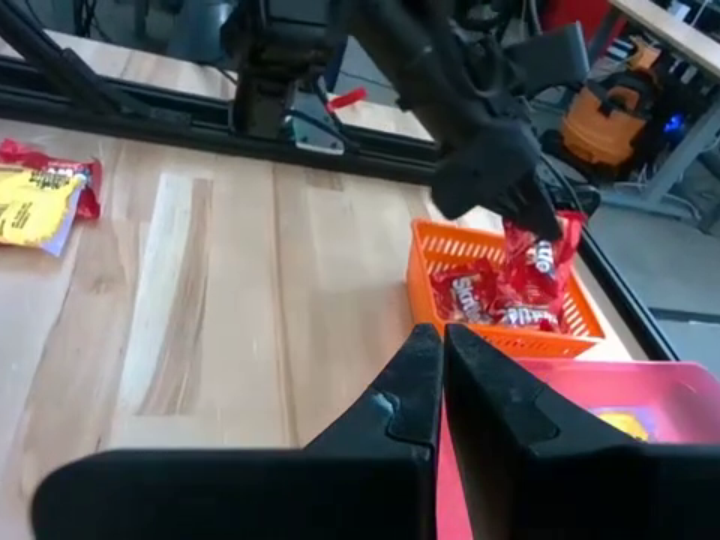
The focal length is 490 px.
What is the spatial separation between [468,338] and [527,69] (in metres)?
0.26

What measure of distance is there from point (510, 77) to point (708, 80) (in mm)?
2947

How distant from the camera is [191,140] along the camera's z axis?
1.567ft

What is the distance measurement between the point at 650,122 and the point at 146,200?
3.00 m

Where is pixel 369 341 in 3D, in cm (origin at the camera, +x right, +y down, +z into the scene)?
(0.8, 5.4, 37.2)

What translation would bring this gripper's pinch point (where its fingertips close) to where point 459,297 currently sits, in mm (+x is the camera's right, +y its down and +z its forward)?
(62, 5, 288)

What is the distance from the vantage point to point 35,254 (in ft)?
1.14

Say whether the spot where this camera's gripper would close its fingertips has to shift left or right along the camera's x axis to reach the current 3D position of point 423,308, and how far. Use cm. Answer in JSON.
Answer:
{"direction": "right", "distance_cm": 2.7}

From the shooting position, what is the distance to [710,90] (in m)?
2.44

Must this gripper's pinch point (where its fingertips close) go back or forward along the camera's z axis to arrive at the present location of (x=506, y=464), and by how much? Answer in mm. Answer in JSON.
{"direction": "back", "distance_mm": 41}

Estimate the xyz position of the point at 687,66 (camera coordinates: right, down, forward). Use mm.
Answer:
(1928, -1197, 2661)

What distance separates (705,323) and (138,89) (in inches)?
93.64

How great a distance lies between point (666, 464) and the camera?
33mm

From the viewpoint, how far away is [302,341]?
0.36m

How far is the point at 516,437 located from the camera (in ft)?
0.20

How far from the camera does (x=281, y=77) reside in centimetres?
44.9

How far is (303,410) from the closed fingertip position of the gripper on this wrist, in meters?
0.23

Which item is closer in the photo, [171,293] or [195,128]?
[171,293]

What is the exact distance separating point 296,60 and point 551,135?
2.81 meters

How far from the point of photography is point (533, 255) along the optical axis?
374 mm

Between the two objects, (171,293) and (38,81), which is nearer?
(171,293)

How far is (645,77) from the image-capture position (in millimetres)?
2667

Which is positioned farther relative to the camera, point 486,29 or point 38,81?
point 38,81

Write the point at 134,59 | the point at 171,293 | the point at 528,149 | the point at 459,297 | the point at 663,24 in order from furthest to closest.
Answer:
the point at 663,24
the point at 134,59
the point at 459,297
the point at 171,293
the point at 528,149

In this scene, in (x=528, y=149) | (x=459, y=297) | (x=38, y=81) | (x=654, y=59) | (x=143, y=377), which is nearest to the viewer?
(x=528, y=149)

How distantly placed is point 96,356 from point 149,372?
1.25 inches

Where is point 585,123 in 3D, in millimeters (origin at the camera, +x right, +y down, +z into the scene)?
(1299, -841, 2674)
